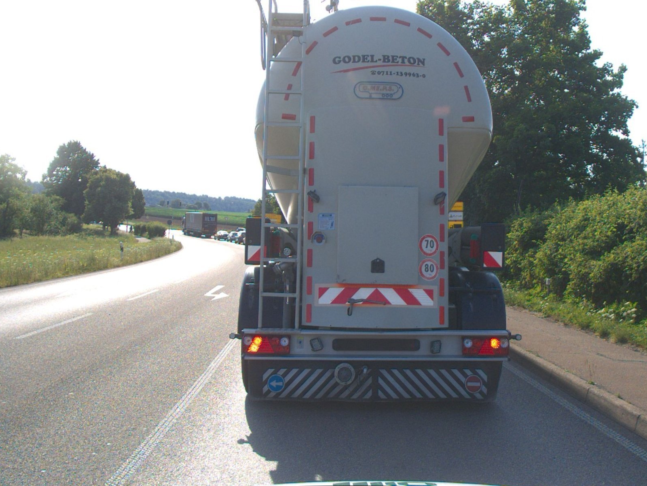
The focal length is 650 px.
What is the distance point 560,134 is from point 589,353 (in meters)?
17.4

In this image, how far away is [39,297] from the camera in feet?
53.2

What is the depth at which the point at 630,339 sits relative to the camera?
371 inches

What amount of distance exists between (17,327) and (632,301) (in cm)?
1014

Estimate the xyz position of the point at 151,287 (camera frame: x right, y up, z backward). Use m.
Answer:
(-5.12, -1.26, -19.70)

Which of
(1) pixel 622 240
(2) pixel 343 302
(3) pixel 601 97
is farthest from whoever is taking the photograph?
(3) pixel 601 97

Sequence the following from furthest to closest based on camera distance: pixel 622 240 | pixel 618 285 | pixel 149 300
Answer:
pixel 149 300
pixel 622 240
pixel 618 285

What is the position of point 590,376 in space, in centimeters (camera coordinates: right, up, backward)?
(285, -135, -686)

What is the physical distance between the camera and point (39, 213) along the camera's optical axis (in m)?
72.4

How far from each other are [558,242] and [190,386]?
11.1 meters

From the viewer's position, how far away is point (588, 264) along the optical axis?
1245 cm

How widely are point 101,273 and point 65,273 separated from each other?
2008mm

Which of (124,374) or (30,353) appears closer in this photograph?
(124,374)

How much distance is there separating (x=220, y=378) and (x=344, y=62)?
348 cm

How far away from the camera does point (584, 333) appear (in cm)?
1049

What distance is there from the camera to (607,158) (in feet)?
82.1

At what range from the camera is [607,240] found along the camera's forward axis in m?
12.9

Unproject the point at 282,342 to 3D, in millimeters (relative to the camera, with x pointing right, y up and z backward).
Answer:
(-371, -849, -5885)

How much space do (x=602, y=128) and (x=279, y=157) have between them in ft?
73.3

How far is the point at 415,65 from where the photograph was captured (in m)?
6.16

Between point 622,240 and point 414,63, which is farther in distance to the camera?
point 622,240

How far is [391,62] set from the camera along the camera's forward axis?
20.2 ft
